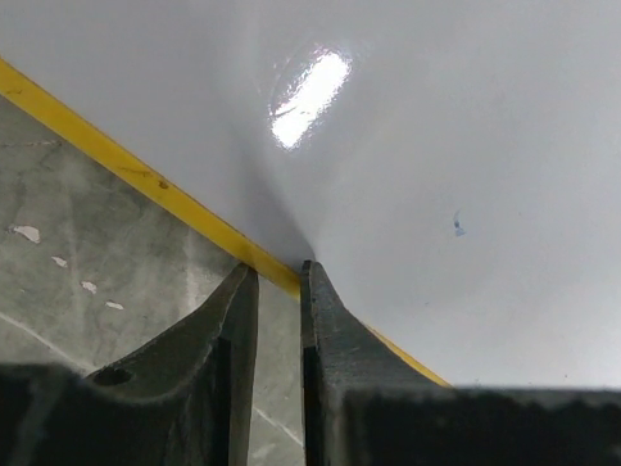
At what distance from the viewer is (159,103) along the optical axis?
0.116 m

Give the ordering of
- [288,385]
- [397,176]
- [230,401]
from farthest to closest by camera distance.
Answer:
1. [288,385]
2. [397,176]
3. [230,401]

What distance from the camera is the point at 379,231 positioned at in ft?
0.500

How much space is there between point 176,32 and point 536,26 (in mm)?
83

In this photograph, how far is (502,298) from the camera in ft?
0.591

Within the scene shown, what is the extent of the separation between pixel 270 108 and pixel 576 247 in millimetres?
111

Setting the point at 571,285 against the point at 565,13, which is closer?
the point at 565,13

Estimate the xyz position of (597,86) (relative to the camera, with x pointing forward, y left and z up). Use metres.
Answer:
(0.143, -0.075, 0.038)

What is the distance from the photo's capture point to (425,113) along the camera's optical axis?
135 millimetres

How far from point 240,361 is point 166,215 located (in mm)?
49

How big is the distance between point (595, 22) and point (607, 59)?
0.038ft

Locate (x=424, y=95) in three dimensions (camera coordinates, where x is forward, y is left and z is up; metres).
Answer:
(0.132, -0.027, 0.033)

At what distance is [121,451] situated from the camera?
0.047m

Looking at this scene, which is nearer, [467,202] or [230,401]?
[230,401]

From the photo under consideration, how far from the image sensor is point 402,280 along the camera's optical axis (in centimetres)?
16.5

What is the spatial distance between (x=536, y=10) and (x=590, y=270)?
0.308 ft

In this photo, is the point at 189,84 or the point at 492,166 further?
the point at 492,166

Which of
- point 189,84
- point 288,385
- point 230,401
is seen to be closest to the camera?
point 230,401

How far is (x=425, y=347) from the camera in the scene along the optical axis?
0.185m

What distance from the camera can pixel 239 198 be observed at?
0.135m

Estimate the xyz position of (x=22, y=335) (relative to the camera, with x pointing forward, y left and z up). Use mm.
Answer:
(145, 76, -27)

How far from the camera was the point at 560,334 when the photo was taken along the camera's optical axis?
7.81 inches

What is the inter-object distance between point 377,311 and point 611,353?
106mm
